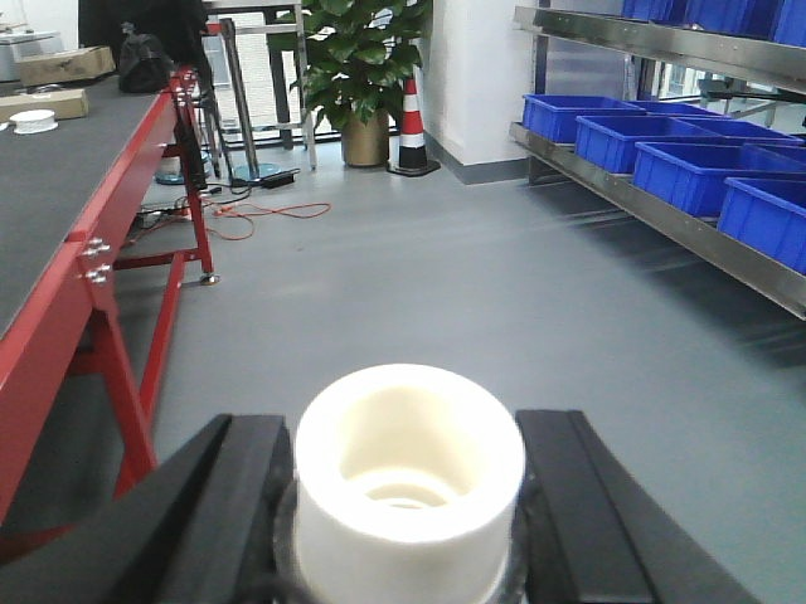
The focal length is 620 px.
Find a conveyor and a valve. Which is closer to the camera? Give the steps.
Conveyor: at (51, 189), depth ~ 120.5 cm
Valve: at (409, 472), depth ~ 11.0 cm
Compare the depths: 11.0 < 120.5
Answer: valve
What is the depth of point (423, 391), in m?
0.110
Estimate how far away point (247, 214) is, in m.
3.062
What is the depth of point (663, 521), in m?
0.086
